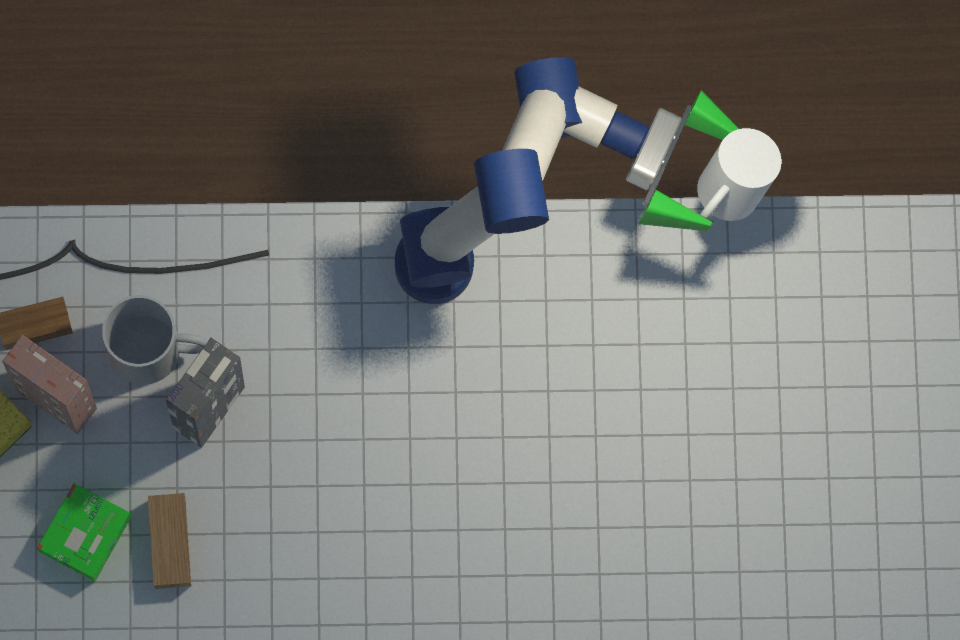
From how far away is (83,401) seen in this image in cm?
418.7

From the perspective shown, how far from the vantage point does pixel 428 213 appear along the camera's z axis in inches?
166.02

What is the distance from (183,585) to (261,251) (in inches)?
15.60

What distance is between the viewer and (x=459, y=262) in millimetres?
4214

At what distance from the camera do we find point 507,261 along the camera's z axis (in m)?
4.341

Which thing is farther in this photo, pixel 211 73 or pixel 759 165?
pixel 211 73

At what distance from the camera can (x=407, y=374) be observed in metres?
4.310

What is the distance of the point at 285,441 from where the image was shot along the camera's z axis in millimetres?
4289

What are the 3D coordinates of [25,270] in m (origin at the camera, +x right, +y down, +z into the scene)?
(-0.520, -0.057, 4.314)

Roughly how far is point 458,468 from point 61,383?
0.475 m

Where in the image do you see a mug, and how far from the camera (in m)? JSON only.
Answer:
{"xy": [738, 175], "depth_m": 4.145}

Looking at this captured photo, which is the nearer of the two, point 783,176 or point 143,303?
point 143,303

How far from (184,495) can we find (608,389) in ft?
1.636

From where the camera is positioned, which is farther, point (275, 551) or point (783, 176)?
point (783, 176)

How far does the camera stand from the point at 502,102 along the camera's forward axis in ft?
16.666

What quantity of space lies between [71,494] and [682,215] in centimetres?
75.5

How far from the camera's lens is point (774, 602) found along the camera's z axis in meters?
4.268

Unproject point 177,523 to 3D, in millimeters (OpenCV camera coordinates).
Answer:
(-340, 229, 4237)
